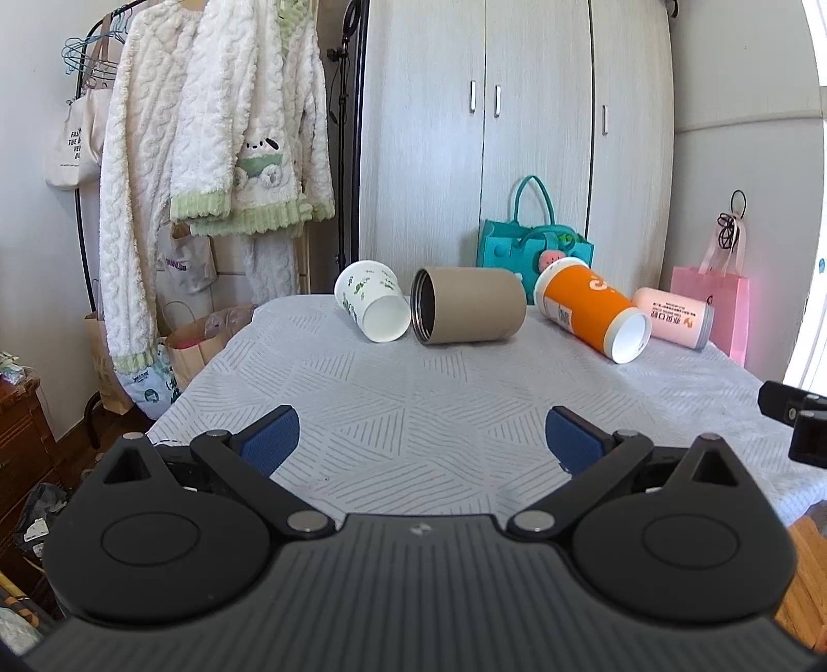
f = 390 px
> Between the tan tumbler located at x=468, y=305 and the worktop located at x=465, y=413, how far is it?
4.6 inches.
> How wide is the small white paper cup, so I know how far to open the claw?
2.4 inches.
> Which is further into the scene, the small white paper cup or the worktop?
The small white paper cup.
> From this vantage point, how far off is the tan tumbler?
14.1 inches.
